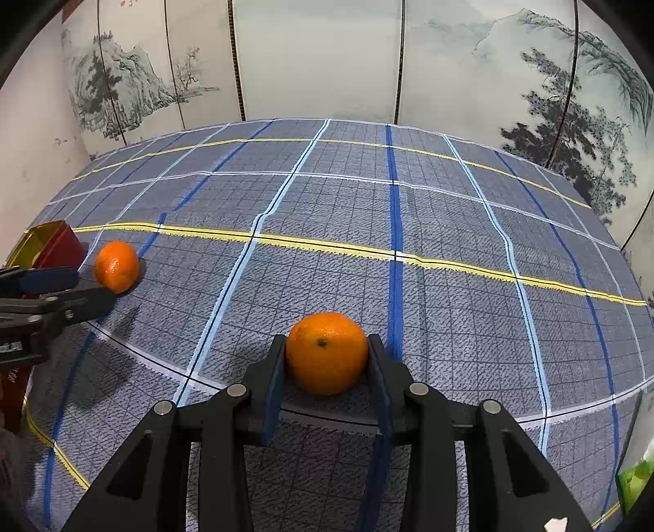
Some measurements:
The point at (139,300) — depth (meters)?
The depth is 0.148m.
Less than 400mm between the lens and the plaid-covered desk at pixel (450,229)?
yes
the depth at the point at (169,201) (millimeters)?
Somewhere near 230mm.
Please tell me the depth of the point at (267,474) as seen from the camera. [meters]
0.086m, roughly.
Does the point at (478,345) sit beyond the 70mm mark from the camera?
yes
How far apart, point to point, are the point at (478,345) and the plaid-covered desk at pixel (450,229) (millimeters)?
Just about 103mm.
